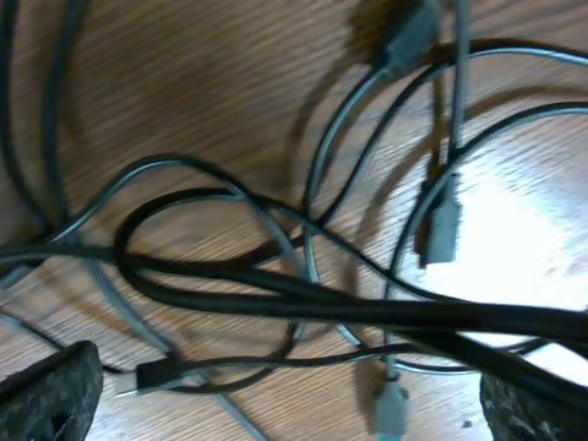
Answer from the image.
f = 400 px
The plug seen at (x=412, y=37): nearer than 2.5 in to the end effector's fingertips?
No
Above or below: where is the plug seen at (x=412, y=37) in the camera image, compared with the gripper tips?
Above
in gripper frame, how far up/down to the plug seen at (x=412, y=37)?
Up: 2.8 in
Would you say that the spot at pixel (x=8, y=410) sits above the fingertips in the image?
No
